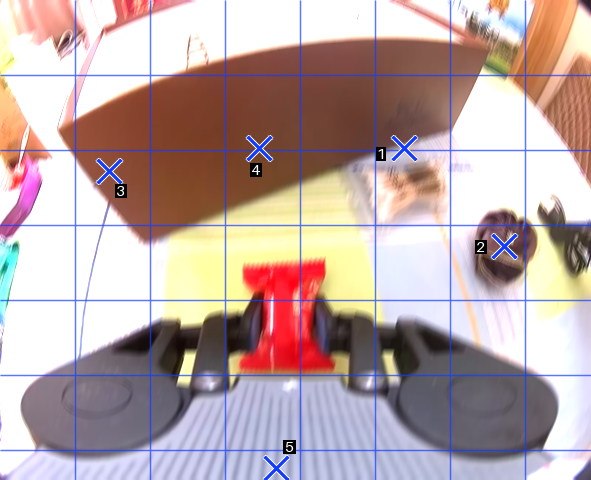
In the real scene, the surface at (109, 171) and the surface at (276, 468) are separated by 15.1cm, point to point.
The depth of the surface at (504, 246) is 15.0cm.
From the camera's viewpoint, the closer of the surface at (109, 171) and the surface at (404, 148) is the surface at (109, 171).
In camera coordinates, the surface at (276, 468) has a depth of 3.6cm.
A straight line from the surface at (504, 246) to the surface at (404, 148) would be 14.1cm long.
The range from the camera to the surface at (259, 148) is 16.8cm.
